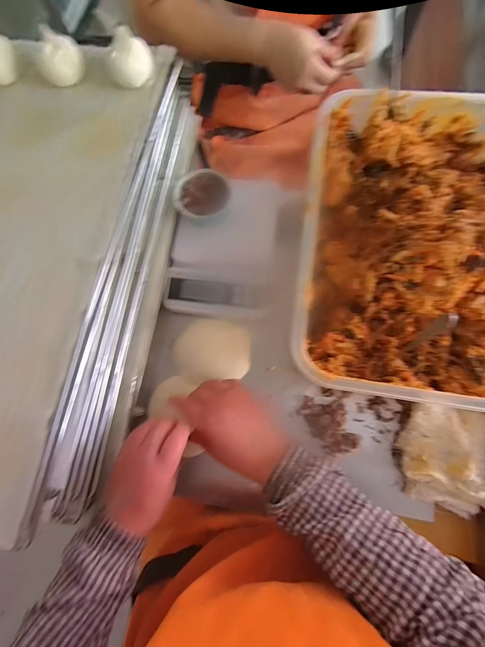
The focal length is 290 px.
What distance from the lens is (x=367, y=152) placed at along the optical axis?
37.3 centimetres

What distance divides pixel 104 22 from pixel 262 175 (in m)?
1.392

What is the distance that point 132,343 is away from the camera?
0.377 meters

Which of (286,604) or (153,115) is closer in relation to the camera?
(286,604)

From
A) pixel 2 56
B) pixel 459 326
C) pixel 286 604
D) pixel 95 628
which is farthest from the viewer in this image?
pixel 2 56

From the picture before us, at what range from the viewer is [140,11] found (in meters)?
0.467

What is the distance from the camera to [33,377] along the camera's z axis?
0.304 metres

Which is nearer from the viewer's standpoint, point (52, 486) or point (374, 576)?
point (374, 576)

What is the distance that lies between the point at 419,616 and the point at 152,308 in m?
0.399

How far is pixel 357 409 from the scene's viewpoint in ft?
1.301

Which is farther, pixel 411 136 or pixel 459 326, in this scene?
pixel 411 136

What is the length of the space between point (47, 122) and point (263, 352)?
41.6cm

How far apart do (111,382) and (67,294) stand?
0.370 feet

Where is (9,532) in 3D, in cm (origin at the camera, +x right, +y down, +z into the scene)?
(-20.9, 18.7, 26.1)

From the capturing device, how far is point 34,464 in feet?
0.907

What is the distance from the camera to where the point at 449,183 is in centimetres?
36.4

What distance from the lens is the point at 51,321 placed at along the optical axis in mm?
318

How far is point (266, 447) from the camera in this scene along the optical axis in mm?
312

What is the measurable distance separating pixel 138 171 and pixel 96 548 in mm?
422

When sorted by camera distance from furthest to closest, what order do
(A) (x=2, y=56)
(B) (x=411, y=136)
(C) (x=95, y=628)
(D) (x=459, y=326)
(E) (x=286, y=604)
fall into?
(A) (x=2, y=56)
(B) (x=411, y=136)
(D) (x=459, y=326)
(C) (x=95, y=628)
(E) (x=286, y=604)

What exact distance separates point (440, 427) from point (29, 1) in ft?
6.379

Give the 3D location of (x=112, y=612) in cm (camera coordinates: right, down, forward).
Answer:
(-12.3, 27.4, 27.6)

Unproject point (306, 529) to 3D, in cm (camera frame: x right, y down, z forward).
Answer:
(5.9, 19.1, 27.0)
